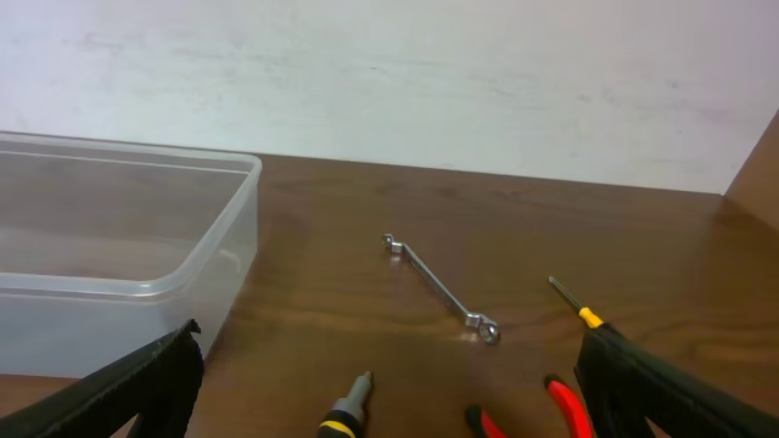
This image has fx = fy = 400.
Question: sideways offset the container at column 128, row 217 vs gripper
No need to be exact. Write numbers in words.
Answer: left by twenty-five centimetres

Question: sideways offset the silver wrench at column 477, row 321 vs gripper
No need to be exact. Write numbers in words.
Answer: right by eight centimetres

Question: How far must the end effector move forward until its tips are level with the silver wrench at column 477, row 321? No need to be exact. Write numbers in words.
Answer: twenty centimetres

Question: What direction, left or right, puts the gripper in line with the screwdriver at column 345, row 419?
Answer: left

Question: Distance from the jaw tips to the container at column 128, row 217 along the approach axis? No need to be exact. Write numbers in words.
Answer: twenty-seven centimetres

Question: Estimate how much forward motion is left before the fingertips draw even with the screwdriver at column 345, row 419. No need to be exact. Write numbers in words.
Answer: nine centimetres

